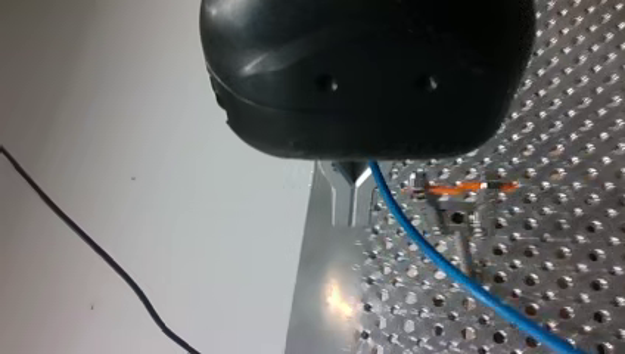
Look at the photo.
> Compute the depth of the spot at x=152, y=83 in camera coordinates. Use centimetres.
About 55.4 centimeters
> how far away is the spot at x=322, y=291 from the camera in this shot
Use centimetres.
About 35.6 centimeters
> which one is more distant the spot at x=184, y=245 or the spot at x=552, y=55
The spot at x=184, y=245
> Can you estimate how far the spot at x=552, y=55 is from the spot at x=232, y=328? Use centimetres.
About 34.9 centimeters
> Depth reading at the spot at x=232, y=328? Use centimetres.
About 37.7 centimeters
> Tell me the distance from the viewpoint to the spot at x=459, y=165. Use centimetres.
About 35.9 centimeters
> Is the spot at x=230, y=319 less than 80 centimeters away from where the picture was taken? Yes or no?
Yes
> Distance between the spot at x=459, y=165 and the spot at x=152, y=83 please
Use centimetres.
About 38.7 centimeters
